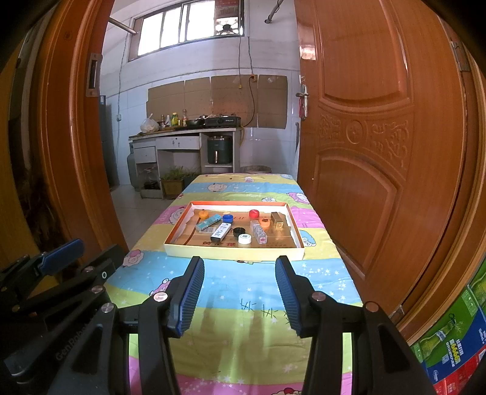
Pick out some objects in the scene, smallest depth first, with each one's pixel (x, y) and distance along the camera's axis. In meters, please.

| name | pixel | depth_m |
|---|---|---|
| shallow cardboard box | [297, 253] | 0.366 |
| clear plastic container | [261, 237] | 0.418 |
| white bottle cap | [243, 238] | 0.421 |
| black bottle cap | [237, 231] | 0.456 |
| brown small box | [278, 222] | 0.484 |
| orange bottle cap | [265, 223] | 0.490 |
| blue bottle cap | [228, 218] | 0.516 |
| red bottle cap | [254, 214] | 0.543 |
| orange bottle cap | [203, 214] | 0.547 |
| black gas stove | [223, 121] | 1.541 |

